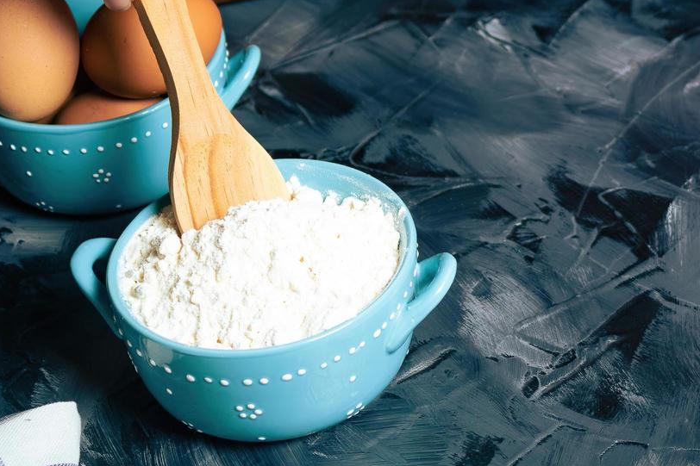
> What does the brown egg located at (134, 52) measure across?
0.037 m
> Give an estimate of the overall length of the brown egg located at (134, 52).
0.058 m
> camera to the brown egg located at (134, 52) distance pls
0.694 m
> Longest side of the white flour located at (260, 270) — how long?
0.098 m
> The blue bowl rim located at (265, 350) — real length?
0.111 m
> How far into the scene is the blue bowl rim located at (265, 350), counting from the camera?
0.588 m
